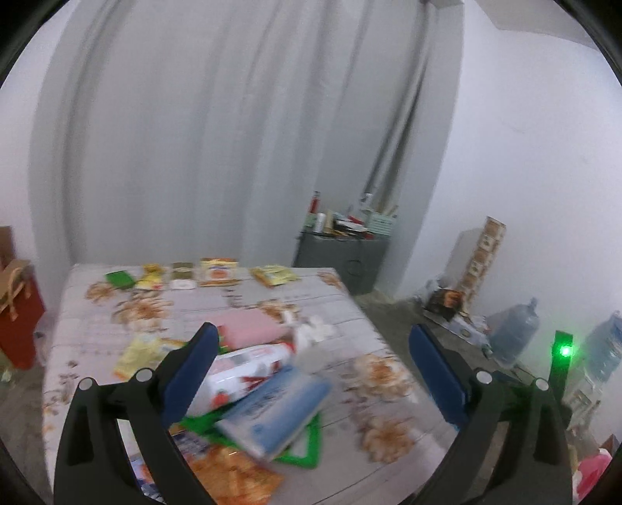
Need depth of the grey cabinet near (341, 260) from the camera. [millimetres] Return JSON.
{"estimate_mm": 1314}
Which one is more in the foreground, the white-and-red packet near (245, 368) or the table near (341, 306)? Return JSON.
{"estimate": "white-and-red packet"}
How far into the scene is the grey curtain near (218, 129), counting from the camera in millimetres? Return JSON.
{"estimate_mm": 879}
At what distance from the camera does the blue-and-white packet near (280, 412) appear in millimetres? Return JSON.
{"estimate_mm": 237}
Give me the range from the camera to pixel (296, 281). [millimetres] Return JSON.
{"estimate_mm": 618}
